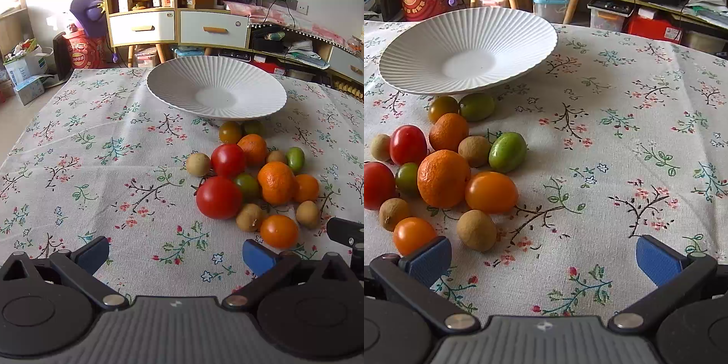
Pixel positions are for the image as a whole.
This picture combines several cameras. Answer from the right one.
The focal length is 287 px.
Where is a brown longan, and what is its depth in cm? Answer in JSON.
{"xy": [476, 230], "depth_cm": 17.8}
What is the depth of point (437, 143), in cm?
22.5
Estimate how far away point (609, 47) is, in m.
0.368
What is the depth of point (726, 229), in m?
0.193
